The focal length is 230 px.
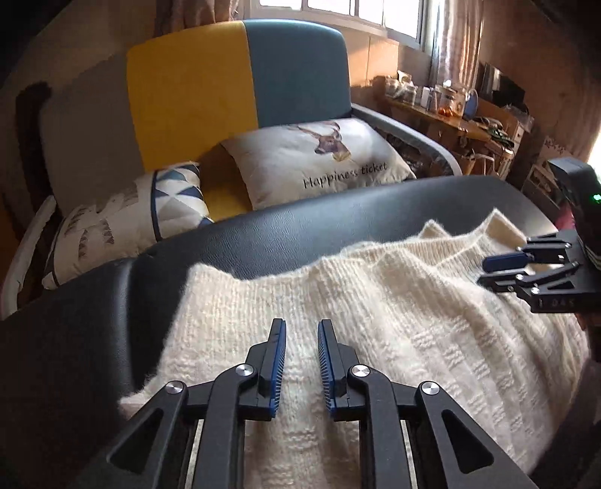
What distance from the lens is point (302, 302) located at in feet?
0.539

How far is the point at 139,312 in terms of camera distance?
6.97 inches

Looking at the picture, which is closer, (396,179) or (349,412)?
(349,412)

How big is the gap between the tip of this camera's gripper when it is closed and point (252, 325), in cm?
3.9

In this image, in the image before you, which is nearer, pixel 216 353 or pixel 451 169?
pixel 216 353

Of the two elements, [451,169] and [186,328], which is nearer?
[186,328]

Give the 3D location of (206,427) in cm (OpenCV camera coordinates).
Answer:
(-2.7, 4.8, 5.1)

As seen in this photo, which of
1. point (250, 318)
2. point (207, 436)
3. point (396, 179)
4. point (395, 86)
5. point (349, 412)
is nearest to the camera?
point (207, 436)

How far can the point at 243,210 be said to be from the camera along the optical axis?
1.802 ft

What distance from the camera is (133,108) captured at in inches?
16.59

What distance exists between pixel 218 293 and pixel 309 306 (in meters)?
0.068

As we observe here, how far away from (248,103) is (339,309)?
2.285 ft

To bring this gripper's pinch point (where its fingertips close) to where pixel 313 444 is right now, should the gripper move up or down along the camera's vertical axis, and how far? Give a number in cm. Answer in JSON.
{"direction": "down", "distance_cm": 6.5}

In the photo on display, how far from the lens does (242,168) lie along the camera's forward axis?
0.565 meters

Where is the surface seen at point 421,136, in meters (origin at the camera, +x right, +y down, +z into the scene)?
(0.376, -0.390, 0.561)

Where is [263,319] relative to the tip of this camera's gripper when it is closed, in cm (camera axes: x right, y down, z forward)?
(-2.5, 0.4, 2.6)

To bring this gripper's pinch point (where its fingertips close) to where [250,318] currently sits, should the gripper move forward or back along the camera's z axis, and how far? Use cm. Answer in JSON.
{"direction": "forward", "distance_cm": 2.6}

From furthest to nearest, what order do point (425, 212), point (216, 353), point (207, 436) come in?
point (425, 212), point (216, 353), point (207, 436)

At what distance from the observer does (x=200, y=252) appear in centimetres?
22.5

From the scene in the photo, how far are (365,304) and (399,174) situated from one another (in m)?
0.626

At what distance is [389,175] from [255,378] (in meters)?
0.682

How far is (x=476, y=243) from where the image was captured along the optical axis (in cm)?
19.9

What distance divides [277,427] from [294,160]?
0.553 metres

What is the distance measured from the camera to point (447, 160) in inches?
19.29

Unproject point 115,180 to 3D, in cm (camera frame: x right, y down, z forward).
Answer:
(-56.8, -25.6, 51.2)

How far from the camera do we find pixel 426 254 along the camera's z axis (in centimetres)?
19.2

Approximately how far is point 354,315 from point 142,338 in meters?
0.177
